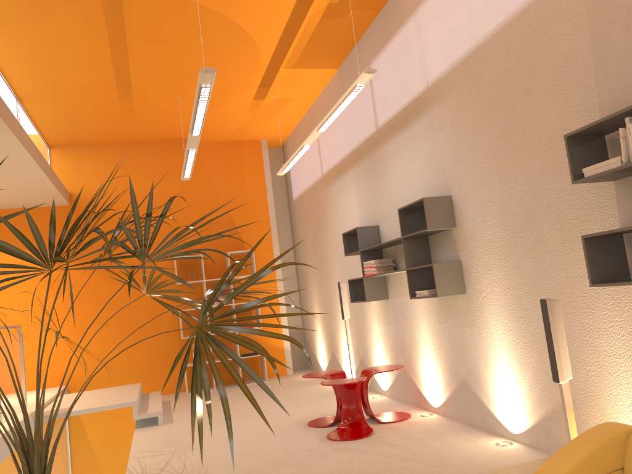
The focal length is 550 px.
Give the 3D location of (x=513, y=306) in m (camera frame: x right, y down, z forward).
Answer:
(1.35, 0.47, 3.74)

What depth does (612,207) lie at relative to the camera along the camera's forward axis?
288 centimetres

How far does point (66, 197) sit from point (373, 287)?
4825mm

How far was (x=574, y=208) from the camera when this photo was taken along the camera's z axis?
3.14 m

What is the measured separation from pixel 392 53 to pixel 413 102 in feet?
2.11

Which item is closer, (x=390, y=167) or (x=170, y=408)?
(x=390, y=167)

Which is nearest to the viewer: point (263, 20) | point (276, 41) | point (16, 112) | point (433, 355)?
point (433, 355)

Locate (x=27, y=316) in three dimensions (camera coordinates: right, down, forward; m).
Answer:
(-4.09, 1.13, 7.76)

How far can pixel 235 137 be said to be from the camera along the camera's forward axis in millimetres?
8779

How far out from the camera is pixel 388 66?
17.3ft

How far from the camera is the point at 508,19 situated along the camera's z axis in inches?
140

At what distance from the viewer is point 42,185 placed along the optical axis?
6.83m

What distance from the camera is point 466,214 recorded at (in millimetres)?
4199

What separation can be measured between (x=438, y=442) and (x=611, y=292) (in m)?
1.80

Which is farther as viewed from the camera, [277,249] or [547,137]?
[277,249]

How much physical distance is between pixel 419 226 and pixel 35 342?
5.91 meters

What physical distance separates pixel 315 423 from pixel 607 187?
3.34m

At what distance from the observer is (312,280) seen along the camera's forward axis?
27.7 feet

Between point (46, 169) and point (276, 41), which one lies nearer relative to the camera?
point (276, 41)

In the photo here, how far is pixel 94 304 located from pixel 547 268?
21.8 ft

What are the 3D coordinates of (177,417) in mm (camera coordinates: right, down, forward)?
(-1583, 2063, 6254)

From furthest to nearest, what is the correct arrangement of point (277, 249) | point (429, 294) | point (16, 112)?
point (277, 249) > point (16, 112) > point (429, 294)

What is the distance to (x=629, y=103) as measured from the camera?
273 centimetres
